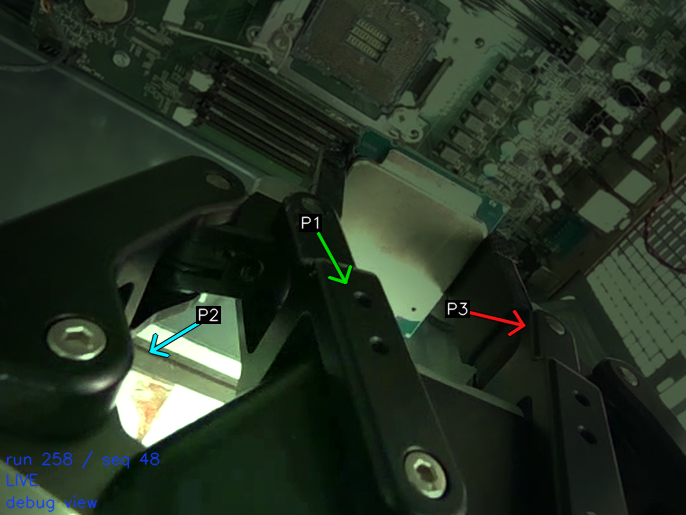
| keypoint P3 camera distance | 12.4 cm |
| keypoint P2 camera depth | 17.0 cm |
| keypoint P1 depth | 9.2 cm |
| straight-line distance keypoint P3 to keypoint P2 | 11.3 cm |
